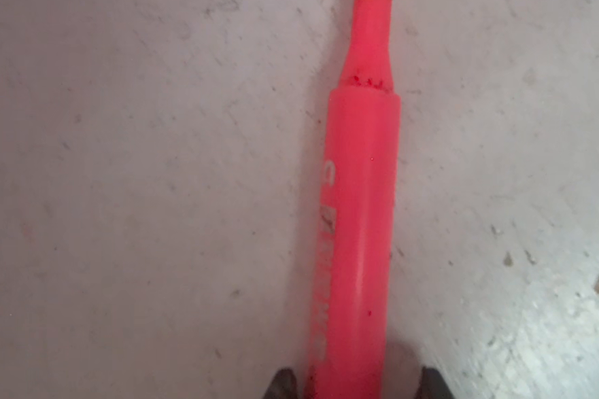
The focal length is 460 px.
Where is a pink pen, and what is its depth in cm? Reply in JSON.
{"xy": [358, 174], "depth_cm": 8.7}
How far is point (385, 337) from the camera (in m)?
0.091
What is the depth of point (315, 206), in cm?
9.9
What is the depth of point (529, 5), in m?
0.100
